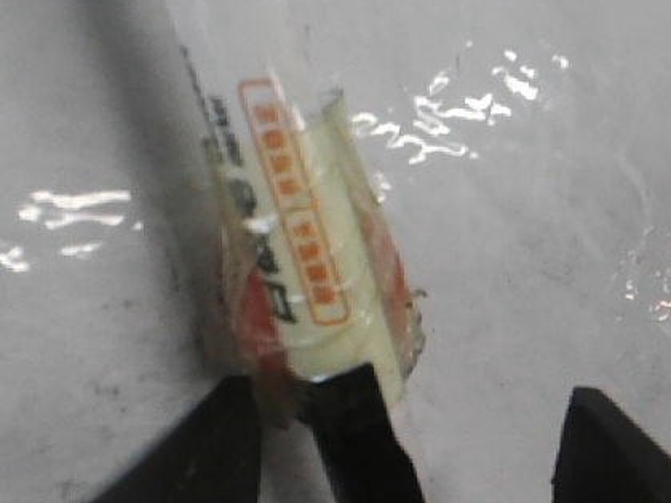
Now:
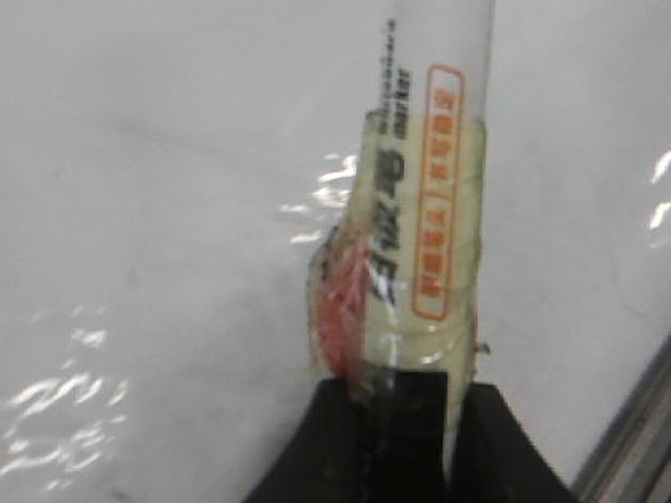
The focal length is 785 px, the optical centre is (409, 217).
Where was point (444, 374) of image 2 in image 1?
moved
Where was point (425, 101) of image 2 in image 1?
moved
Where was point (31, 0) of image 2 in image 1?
out of view
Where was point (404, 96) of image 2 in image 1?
moved
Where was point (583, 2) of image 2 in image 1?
out of view
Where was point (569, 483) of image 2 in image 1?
out of view
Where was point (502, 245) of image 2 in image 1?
out of view
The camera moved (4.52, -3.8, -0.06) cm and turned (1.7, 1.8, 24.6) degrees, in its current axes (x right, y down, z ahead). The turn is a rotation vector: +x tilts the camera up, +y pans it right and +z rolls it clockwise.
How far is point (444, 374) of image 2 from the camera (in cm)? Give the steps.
In image 1: it moved, so can't triangulate
Depth ~ 10.3 cm
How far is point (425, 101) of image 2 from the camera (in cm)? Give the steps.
In image 1: it moved, so can't triangulate
Depth ~ 10.0 cm
